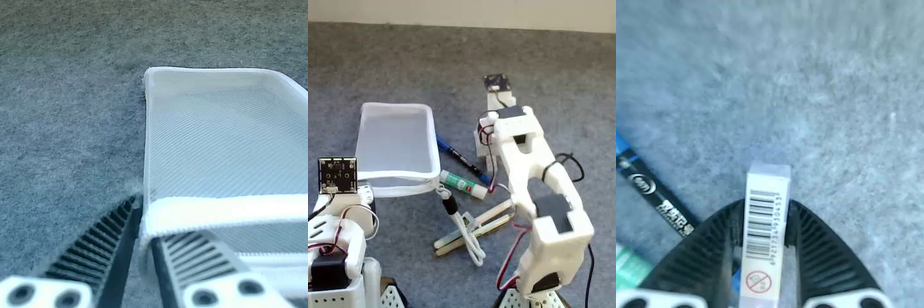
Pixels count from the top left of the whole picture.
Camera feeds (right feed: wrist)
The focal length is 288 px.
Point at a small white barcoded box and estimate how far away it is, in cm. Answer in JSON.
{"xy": [765, 226], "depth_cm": 11.5}
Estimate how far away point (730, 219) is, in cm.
11.4
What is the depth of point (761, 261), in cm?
11.9
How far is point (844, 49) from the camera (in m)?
0.115
